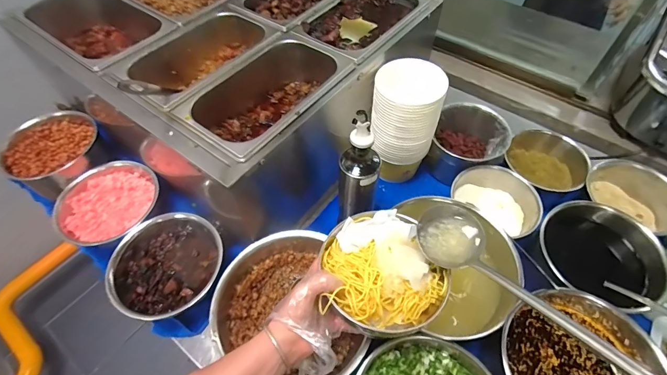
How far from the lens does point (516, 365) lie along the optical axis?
44.3cm

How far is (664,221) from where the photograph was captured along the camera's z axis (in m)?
0.614

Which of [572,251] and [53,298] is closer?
[572,251]

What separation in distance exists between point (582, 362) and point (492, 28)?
3.155 feet

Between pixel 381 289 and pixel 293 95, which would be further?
pixel 293 95

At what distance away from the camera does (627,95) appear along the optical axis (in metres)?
0.746

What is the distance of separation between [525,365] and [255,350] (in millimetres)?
354

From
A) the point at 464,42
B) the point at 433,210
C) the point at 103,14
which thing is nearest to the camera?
the point at 433,210

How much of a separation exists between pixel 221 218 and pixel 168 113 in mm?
216

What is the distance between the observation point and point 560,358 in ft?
1.469

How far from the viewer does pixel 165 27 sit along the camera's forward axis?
0.645 metres

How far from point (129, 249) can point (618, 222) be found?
0.788 metres

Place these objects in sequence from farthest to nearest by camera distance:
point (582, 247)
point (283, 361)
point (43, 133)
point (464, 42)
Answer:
1. point (464, 42)
2. point (43, 133)
3. point (582, 247)
4. point (283, 361)

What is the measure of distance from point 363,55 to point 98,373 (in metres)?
1.327

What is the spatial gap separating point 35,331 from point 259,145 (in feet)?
4.416

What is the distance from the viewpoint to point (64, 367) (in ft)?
3.744

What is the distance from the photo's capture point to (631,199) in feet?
2.106

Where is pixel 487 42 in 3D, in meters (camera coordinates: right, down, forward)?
(0.463, -0.435, 1.034)

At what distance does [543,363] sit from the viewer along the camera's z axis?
1.461ft

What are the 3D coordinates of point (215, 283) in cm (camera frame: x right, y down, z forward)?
(-18.2, 14.8, 51.6)

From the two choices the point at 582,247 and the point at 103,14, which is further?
the point at 103,14

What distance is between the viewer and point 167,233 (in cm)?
61.4

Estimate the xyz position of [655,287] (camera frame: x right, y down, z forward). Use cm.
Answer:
(46.5, 14.5, 48.9)
